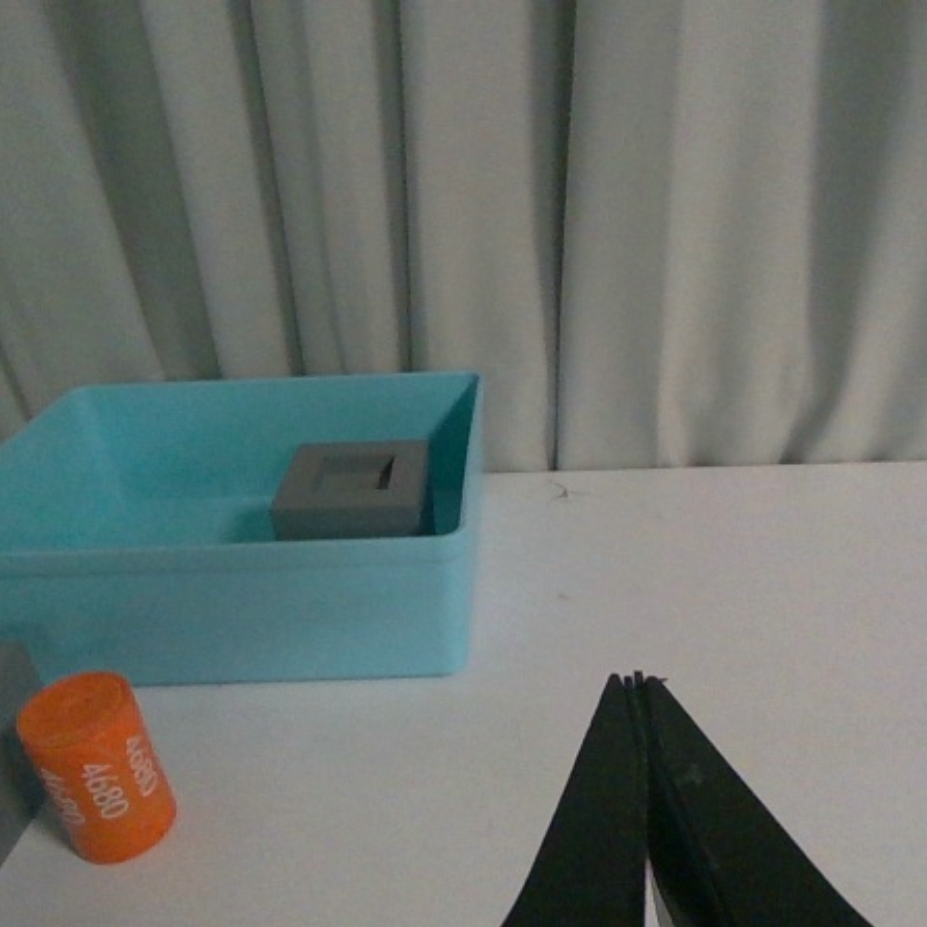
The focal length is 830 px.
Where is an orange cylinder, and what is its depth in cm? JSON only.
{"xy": [83, 731], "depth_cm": 34.8}
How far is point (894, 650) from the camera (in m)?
0.502
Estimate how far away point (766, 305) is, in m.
0.624
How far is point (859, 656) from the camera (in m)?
0.498
